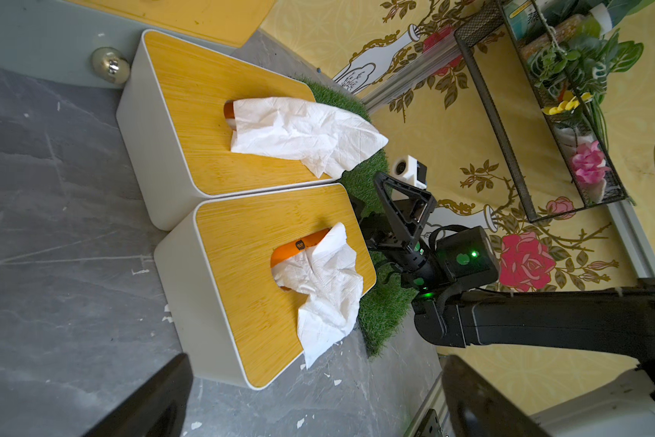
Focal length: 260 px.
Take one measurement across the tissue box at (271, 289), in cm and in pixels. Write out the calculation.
Physical size ≈ 12.7 cm
Edges: (240, 196), (295, 359)
Size in the image = √((295 − 240)² + (359 − 196)²) = 172 px
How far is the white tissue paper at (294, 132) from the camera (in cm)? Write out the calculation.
Physical size ≈ 13.2 cm
Edges: (234, 114), (371, 155)
Size in the image = √((371 − 234)² + (155 − 114)²) = 143 px
Depth = focal length × physical size / size in the image = 260 × 13.2 / 143 = 24.0 cm
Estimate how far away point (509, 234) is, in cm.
61.2
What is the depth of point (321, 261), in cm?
23.9
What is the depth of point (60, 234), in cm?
19.1
